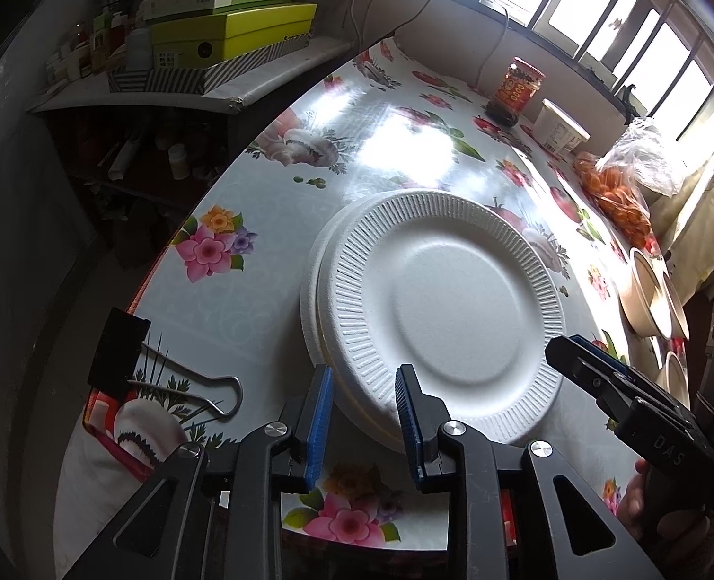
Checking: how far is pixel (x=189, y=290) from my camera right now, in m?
0.15 m.
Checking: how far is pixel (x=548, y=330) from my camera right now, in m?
0.17 m.
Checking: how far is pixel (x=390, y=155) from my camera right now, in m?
0.26 m.
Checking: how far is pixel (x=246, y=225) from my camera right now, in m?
0.18 m.
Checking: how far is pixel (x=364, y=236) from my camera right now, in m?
0.16 m.
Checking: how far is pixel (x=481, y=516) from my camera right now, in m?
0.04 m.
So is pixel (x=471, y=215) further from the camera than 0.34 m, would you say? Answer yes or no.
No.
